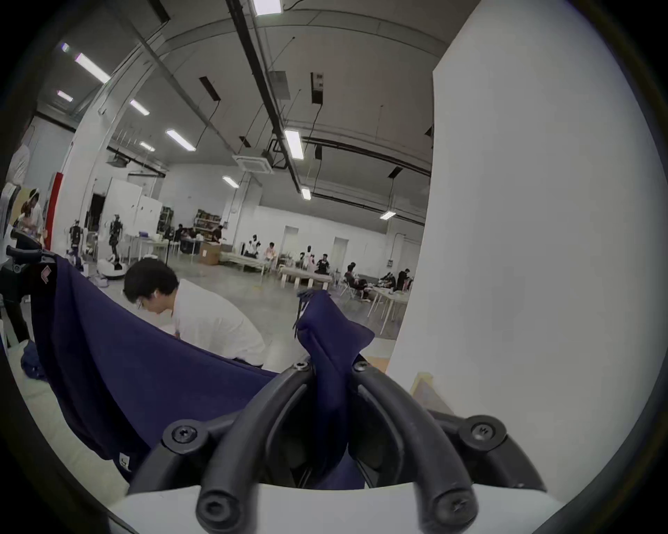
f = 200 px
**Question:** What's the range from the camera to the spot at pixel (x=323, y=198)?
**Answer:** Approximately 311.0 inches.

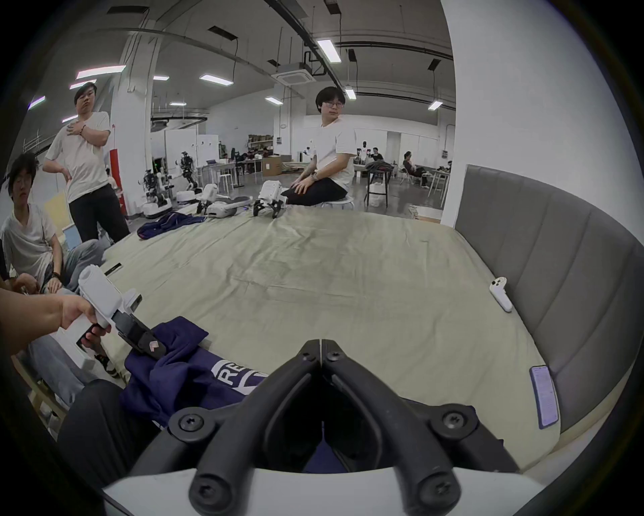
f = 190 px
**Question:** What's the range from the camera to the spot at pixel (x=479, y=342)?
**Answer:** Approximately 11.8 inches.

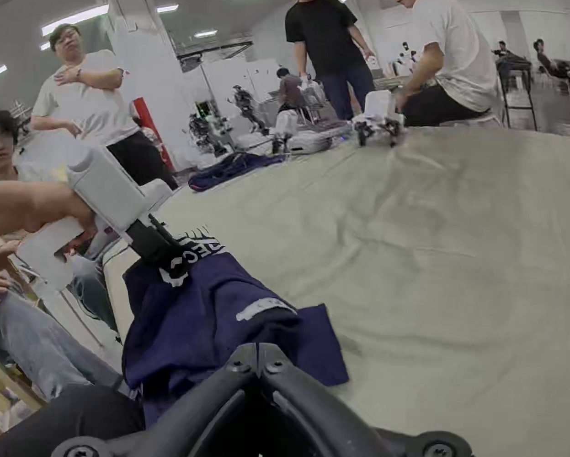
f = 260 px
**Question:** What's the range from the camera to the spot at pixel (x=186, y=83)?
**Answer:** Approximately 162.2 inches.

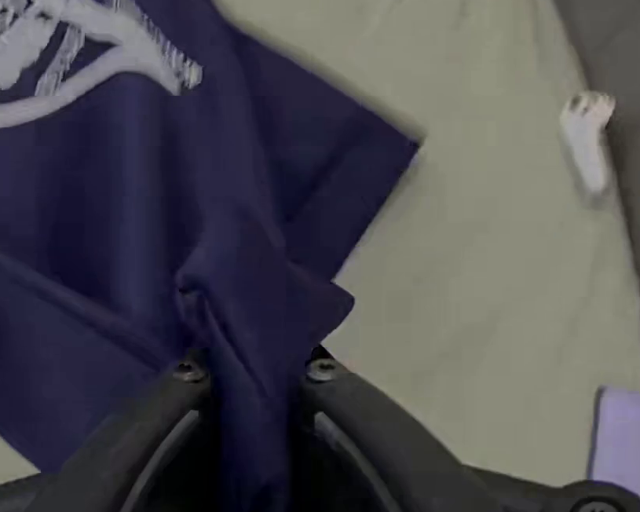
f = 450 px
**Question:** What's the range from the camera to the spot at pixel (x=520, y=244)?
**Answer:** Approximately 14.1 inches.

